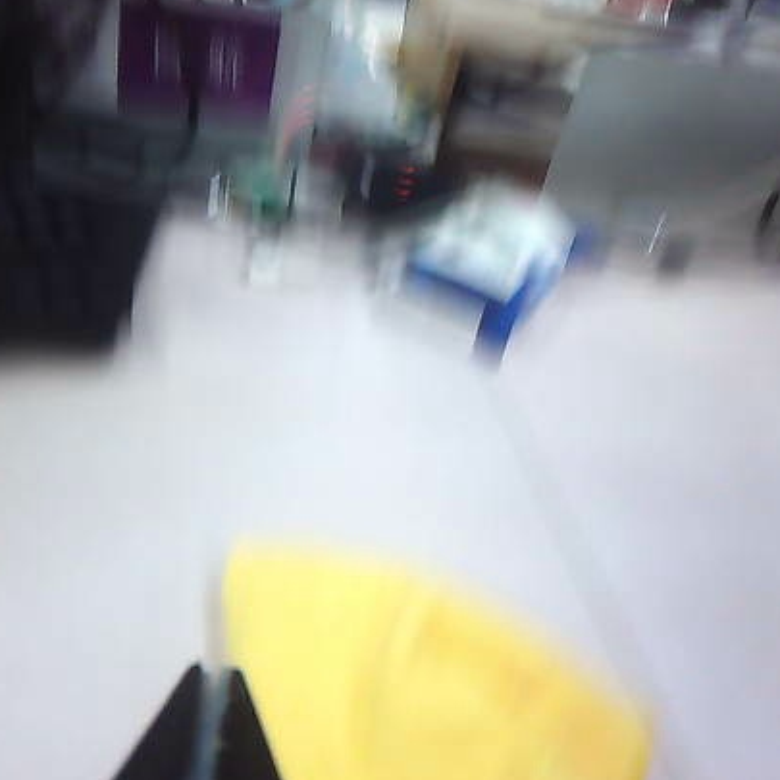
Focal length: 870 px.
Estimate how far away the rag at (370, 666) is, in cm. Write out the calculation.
Physical size ≈ 12.6 cm
Edge pixels: (234, 666), (578, 666)
Size in the image = 578 − 234 = 344 px
Distance from the camera = focal length × physical size / size in the image = 870 × 12.6 / 344 = 31.9 cm
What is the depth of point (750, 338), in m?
0.633
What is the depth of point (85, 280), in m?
0.486
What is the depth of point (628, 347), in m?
0.595
